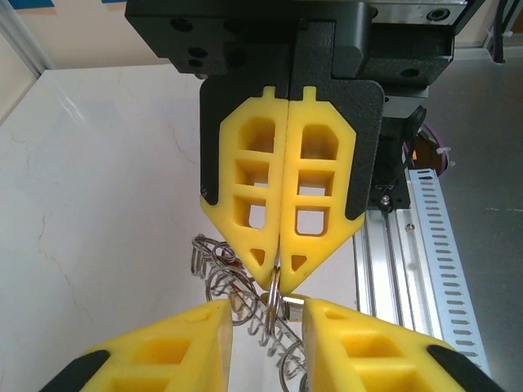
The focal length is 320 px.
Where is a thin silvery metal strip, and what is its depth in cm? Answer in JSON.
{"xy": [460, 330], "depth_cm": 35.7}
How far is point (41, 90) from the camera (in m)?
0.731
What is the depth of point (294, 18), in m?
0.086
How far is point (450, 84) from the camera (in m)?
0.592
